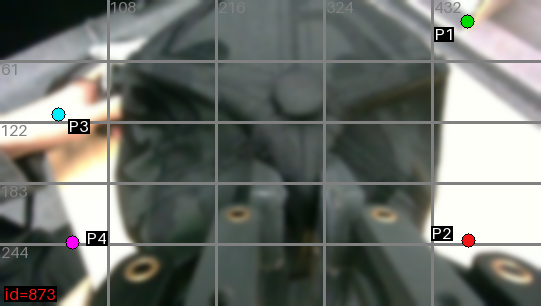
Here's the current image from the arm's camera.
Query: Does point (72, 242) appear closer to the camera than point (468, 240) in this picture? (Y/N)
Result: N.
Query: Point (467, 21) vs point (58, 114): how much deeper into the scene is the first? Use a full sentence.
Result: Along the optical axis, point (467, 21) is offset behind point (58, 114) by 94.7cm.
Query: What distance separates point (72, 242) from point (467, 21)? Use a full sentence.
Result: From point (72, 242) to point (467, 21) it is 164.2cm.
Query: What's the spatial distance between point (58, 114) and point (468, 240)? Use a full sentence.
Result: Going straight from point (58, 114) to point (468, 240) covers 50.7cm.
